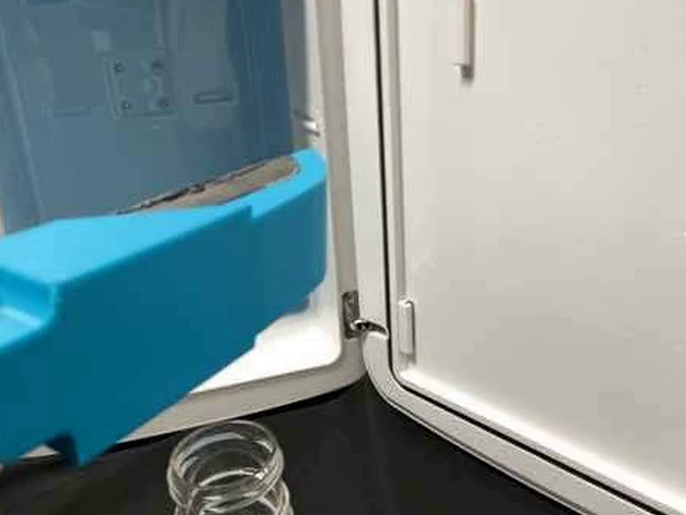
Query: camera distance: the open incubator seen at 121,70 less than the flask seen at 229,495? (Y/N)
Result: N
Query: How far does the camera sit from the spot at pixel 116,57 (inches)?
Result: 21.5 inches
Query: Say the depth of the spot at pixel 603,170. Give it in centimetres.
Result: 29.2 centimetres
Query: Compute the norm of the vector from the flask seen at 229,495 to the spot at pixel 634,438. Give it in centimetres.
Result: 20.2 centimetres
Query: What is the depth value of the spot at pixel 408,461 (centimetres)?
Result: 40.2 centimetres
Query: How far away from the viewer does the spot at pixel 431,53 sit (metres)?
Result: 0.346 metres
